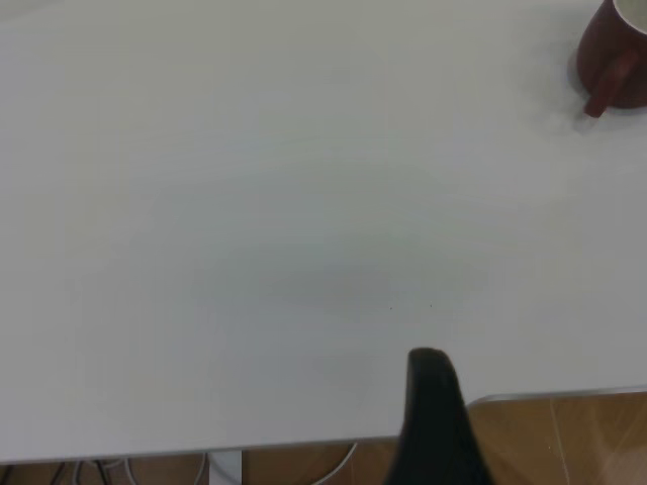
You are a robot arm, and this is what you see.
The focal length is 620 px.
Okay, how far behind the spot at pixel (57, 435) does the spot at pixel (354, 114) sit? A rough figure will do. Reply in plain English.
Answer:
About 0.11 m further away.
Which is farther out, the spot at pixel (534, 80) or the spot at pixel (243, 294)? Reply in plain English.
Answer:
The spot at pixel (534, 80) is the more distant one.
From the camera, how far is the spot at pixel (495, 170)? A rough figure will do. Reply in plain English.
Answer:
Approximately 0.54 m.
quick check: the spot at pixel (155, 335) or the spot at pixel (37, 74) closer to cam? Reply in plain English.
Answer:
The spot at pixel (155, 335), I think.
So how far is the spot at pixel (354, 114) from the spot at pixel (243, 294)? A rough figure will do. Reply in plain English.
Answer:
They're about 0.20 m apart.
